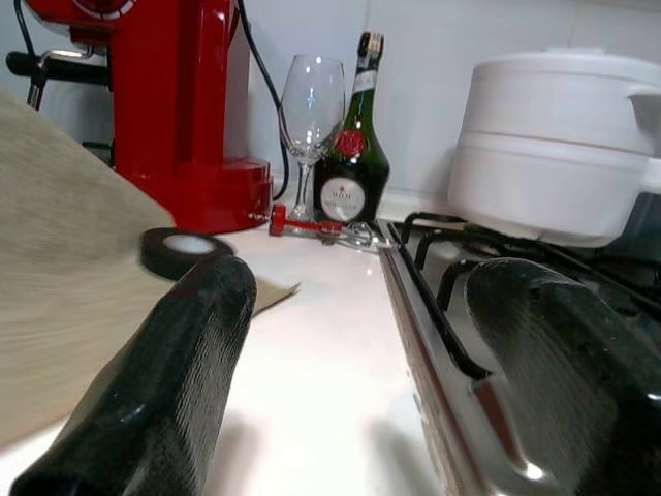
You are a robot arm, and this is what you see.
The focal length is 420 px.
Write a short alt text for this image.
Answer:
Robot gripper view of a kitchen counter next to a stove with white cookware on it.
Check if point column 558, row 258 is closer to camera than the dark bottle at column 350, row 155. Yes or no?
Answer:
Yes.
Work out how far point column 558, row 258 is from the dark bottle at column 350, row 155. Answer in a sentence.
Answer:
The segment joining point column 558, row 258 and the dark bottle at column 350, row 155 has a length of 249 millimetres.
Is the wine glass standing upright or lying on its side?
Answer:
Standing upright
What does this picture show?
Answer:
A gripper's two dark fingers reach over a white kitchen counter beside a gas stove, with a red appliance, a wine glass, a dark bottle and a roll of black tape in view.
Let me know the depth of point column 287, row 443. Answer in a sentence.
Answer:
The z-distance from the camera to point column 287, row 443 is 161 millimetres.
